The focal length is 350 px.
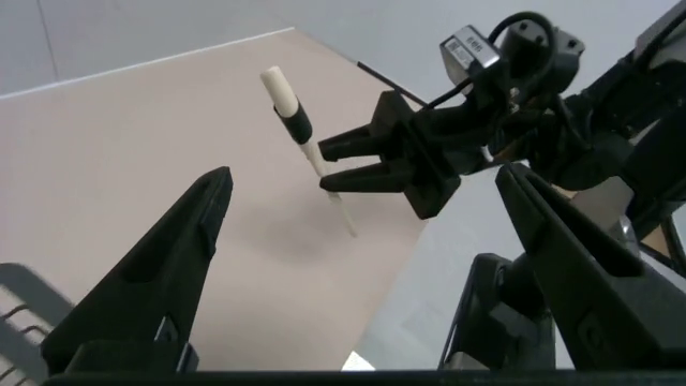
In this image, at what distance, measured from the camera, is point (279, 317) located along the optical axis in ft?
1.384

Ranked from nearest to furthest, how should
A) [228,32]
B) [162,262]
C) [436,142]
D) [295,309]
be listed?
1. [162,262]
2. [436,142]
3. [295,309]
4. [228,32]

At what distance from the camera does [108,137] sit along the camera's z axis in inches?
20.51

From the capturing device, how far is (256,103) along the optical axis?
2.380 feet

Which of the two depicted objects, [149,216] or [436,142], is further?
[149,216]

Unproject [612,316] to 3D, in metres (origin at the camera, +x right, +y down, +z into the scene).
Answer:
(0.058, 0.026, 0.075)

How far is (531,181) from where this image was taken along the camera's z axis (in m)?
0.112

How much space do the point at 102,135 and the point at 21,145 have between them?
9.1 centimetres

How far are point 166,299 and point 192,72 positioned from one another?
2.469 ft

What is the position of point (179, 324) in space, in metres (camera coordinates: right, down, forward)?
(-0.040, 0.031, 0.084)

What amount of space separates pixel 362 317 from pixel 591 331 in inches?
15.93

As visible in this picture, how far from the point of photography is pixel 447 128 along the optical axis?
0.317 m

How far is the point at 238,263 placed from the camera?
453 mm

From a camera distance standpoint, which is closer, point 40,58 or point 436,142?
point 436,142

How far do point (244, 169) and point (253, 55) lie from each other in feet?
1.439

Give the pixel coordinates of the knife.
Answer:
(287, 94)

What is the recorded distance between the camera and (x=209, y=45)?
2.673 feet

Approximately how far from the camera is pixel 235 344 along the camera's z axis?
38.3 centimetres
